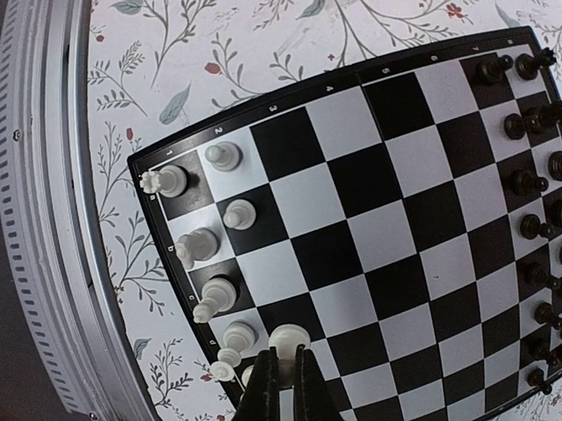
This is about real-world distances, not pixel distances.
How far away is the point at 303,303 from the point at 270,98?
0.369 ft

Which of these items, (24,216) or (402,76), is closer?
(402,76)

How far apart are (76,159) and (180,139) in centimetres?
9.8

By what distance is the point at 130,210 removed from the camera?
0.602 feet

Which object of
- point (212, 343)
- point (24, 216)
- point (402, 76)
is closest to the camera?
point (402, 76)

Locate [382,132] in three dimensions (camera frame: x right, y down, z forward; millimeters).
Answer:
(52, -39, 147)

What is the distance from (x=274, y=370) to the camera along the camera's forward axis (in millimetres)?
80

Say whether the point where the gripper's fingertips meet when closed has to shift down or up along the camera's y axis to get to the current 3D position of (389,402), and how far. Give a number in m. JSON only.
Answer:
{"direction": "down", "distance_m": 0.078}

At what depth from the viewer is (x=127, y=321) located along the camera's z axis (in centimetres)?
19.4

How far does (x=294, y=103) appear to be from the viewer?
151 millimetres

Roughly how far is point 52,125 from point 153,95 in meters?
0.100

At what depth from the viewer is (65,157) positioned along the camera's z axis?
0.607 feet

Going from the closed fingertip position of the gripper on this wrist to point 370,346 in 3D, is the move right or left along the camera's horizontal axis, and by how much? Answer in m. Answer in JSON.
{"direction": "right", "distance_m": 0.051}

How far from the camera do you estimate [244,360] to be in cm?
16.8

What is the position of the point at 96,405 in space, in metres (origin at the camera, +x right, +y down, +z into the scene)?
(-0.182, 0.193, 0.209)

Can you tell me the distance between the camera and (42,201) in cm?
19.1

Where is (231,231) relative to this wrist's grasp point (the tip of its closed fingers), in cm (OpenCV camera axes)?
(-2.9, -4.0, 6.7)

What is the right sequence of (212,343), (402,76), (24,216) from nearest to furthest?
1. (402,76)
2. (212,343)
3. (24,216)

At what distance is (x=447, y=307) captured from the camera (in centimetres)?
15.3

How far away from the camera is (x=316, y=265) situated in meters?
0.158

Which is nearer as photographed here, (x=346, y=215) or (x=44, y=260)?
(x=346, y=215)

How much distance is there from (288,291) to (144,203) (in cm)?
9.8

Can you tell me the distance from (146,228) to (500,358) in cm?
26.1

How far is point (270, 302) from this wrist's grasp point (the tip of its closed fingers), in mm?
70

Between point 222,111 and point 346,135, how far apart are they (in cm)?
6.8

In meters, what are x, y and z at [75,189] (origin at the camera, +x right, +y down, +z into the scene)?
(-0.153, -0.014, 0.186)
